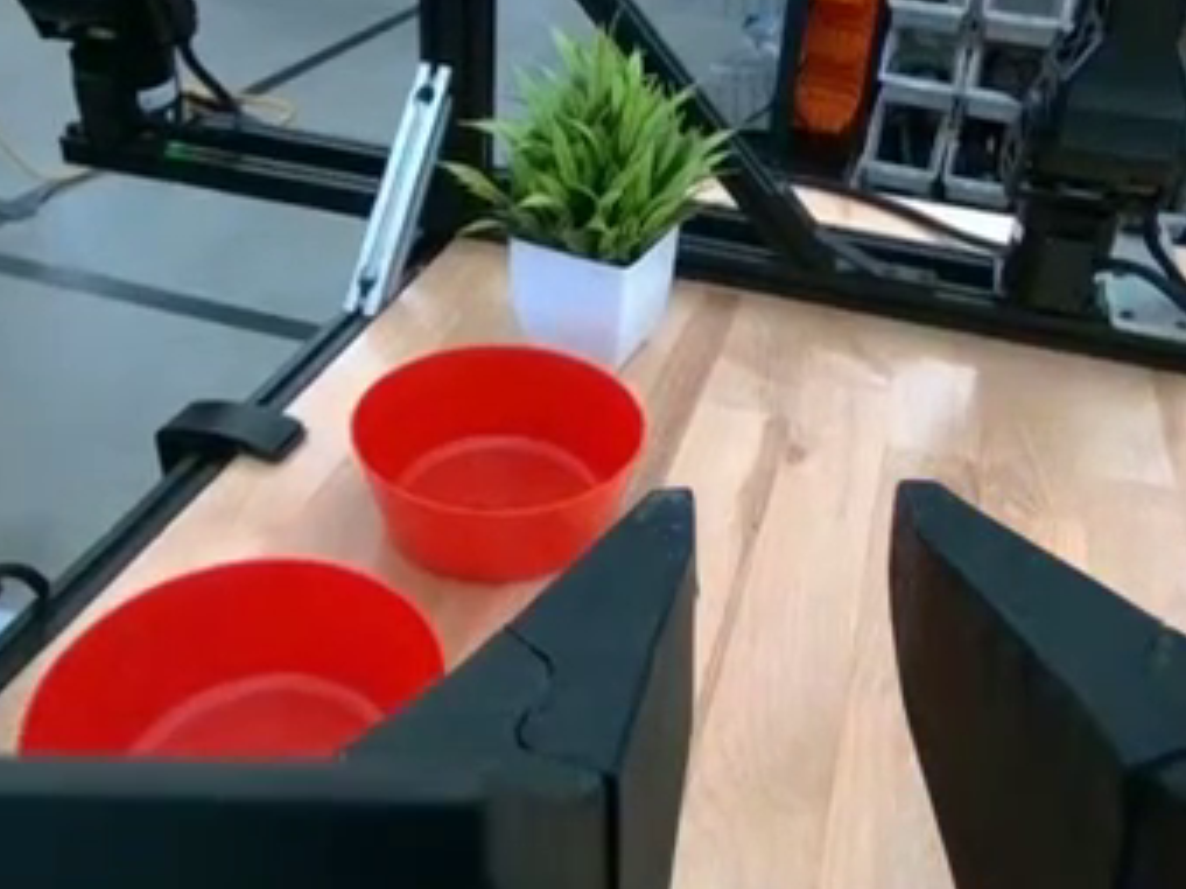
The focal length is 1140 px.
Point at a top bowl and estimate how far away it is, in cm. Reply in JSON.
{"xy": [502, 428], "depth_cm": 52.0}
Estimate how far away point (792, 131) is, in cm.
251.6
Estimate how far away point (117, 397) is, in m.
1.825
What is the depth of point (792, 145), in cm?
251.9
